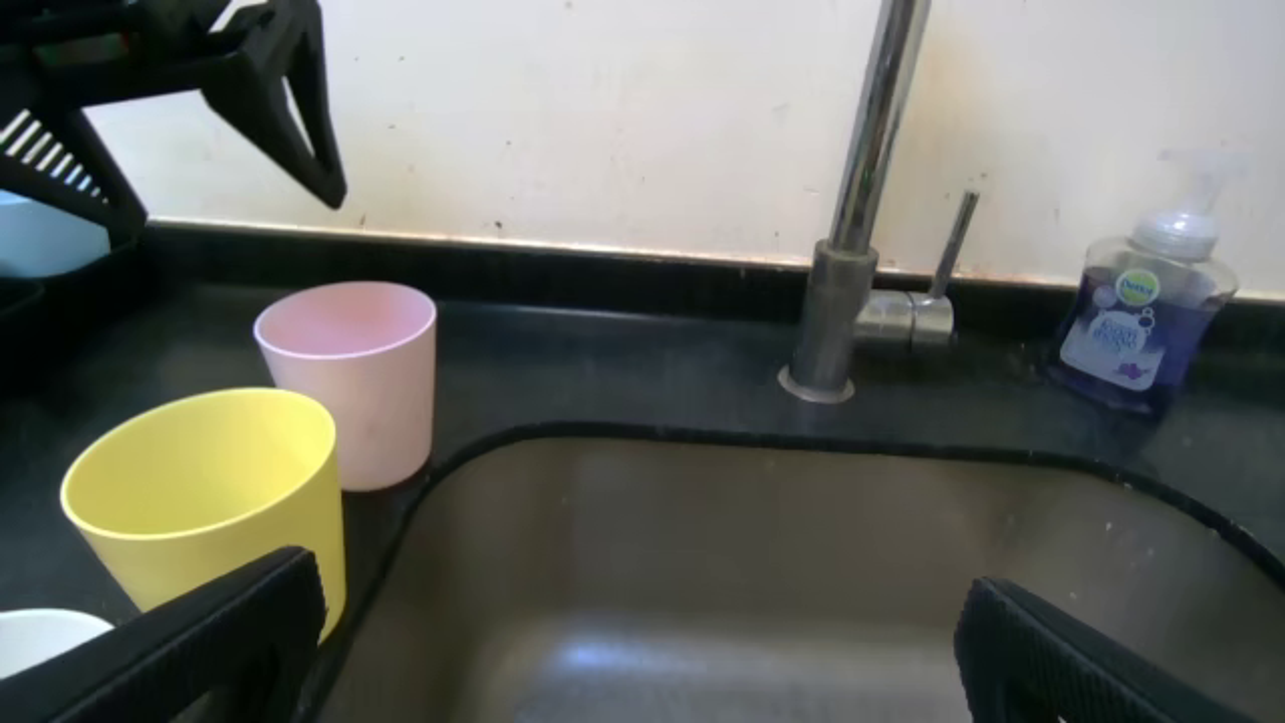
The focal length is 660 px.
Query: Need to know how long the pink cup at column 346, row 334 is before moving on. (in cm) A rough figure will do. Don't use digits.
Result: Ten centimetres
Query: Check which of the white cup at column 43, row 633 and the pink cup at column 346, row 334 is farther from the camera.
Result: The pink cup
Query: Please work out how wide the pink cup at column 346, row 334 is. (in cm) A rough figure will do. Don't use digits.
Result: Six centimetres
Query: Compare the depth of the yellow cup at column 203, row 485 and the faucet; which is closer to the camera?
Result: The yellow cup
